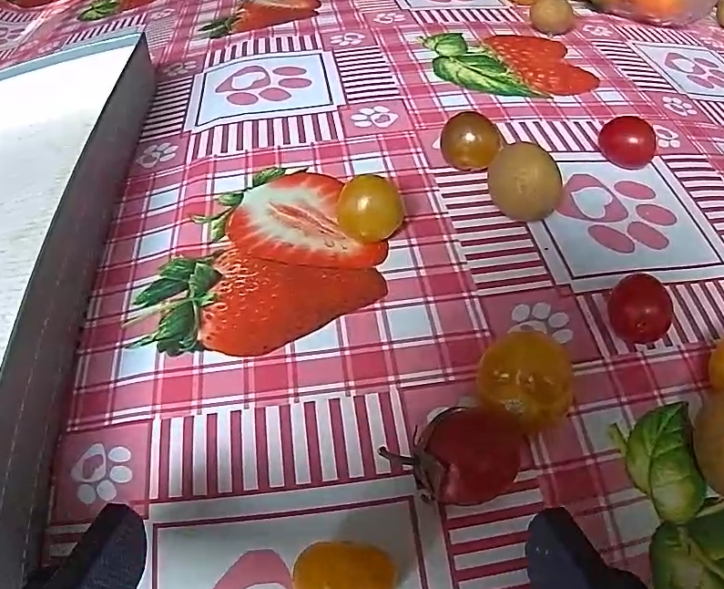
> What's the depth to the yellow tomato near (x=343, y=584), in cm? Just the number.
10.0
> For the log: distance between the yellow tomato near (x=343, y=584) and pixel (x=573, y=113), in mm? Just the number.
221
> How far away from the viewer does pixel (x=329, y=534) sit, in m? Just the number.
0.121
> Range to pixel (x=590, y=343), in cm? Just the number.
15.3
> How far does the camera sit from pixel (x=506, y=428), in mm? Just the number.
121
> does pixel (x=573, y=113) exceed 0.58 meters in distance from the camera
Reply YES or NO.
NO
